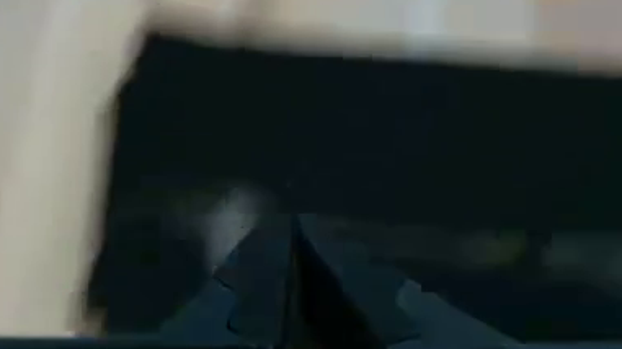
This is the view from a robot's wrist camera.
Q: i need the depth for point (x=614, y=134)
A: About 205 mm.
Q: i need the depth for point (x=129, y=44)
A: About 229 mm.
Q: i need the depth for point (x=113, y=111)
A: About 221 mm.
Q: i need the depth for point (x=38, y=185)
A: About 222 mm.
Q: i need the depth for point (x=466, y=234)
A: About 201 mm.
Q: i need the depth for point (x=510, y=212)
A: About 202 mm.
